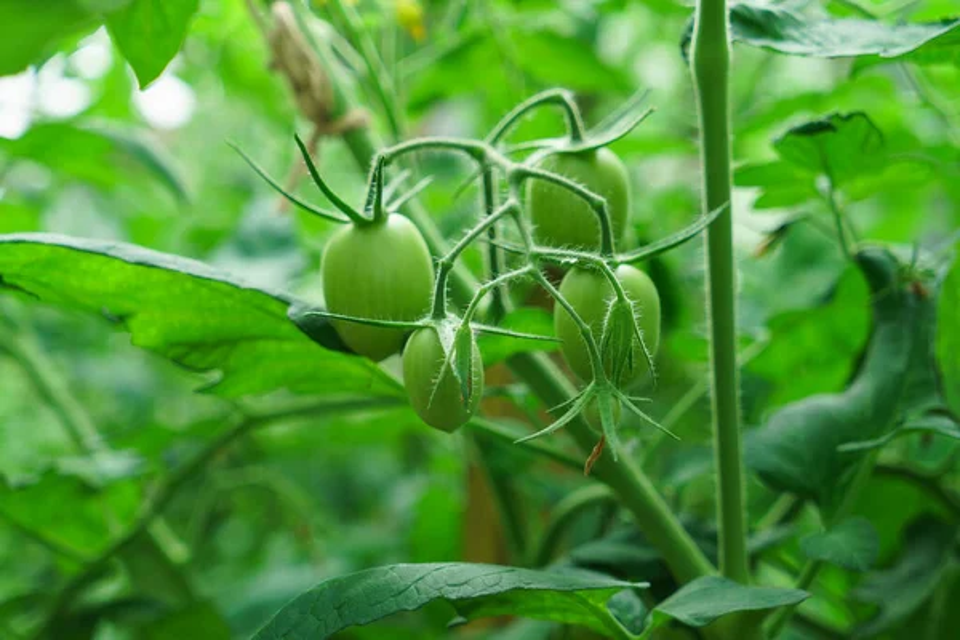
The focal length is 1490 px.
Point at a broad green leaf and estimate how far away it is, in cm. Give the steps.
Pixel: (852, 408)
Endpoints: (788, 488), (912, 293)
Size in the image = sqrt((912 - 788)^2 + (488 - 293)^2) = 231 px
Physical size: about 6.8 cm
Depth = focal length * physical size / size in the image = 1490 * 6.8 / 231 = 43.9 cm
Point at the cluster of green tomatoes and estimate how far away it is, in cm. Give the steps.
Pixel: (548, 234)
Endpoints: (322, 282), (716, 215)
Size in the image = sqrt((716 - 322)^2 + (282 - 215)^2) = 400 px
Physical size: about 9.8 cm
Depth = focal length * physical size / size in the image = 1490 * 9.8 / 400 = 36.5 cm
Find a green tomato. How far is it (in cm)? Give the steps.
Pixel: (376, 282)
Endpoints: (367, 356), (389, 215)
Size in the image = sqrt((389 - 367)^2 + (356 - 215)^2) = 143 px
Physical size: about 3.5 cm
Depth = focal length * physical size / size in the image = 1490 * 3.5 / 143 = 36.5 cm
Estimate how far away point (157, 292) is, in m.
0.39
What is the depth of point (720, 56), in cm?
37.2
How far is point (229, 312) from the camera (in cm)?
39.1
